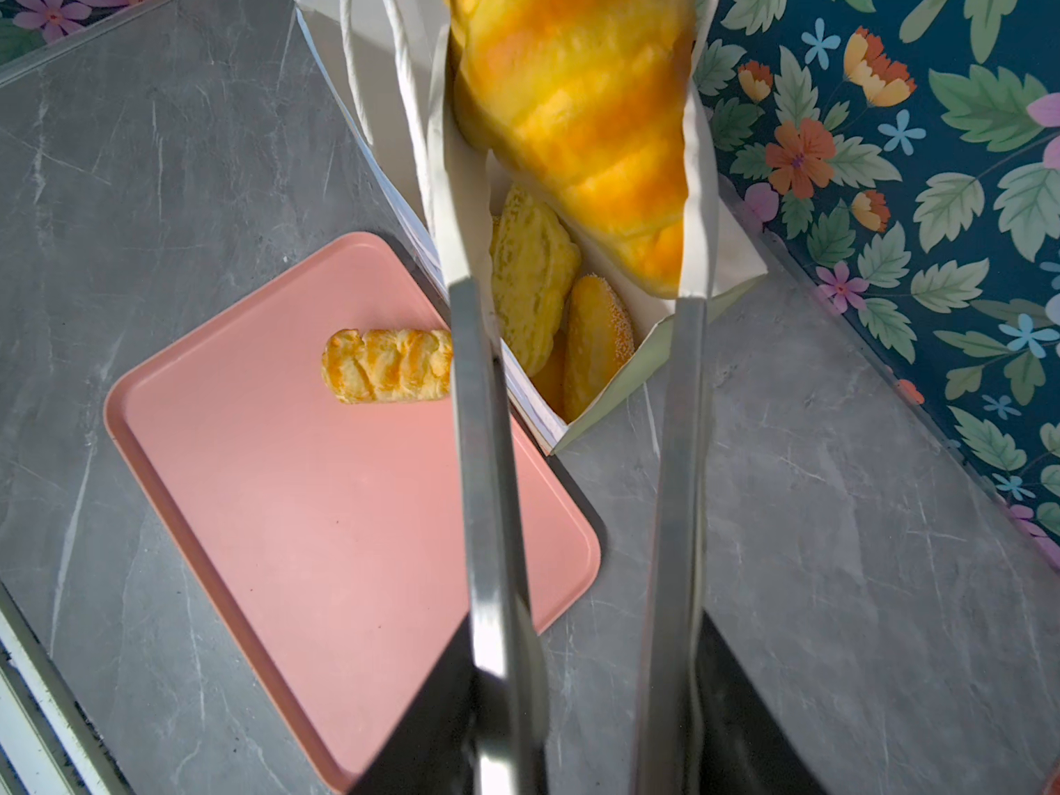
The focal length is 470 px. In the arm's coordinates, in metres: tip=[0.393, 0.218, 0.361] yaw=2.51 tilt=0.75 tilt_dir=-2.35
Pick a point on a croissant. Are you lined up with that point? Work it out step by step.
Croissant: at (570, 104)
Going straight down, the gripper lands at: (526, 531)
Gap right in the image ≈ -0.004 m
Gap up in the image ≈ 0.102 m
Image right, in the arm's axes = (cos(yaw), sin(yaw)) = (cos(2.51), sin(2.51)) = (-0.807, 0.590)
Image up, in the arm's axes = (-sin(yaw), cos(yaw)) = (-0.590, -0.807)
Move = gap right · image right + gap up · image up = -0.004 · (-0.807, 0.590) + 0.102 · (-0.590, -0.807) = (-0.057, -0.085) m
New position = tip + move = (0.393, 0.218) + (-0.057, -0.085) = (0.336, 0.133) m
Length of the move = √((-0.057)² + (-0.085)²) = 0.102 m
Lined up (within 0.02 m)? 0.102 ≥ 0.02, so no
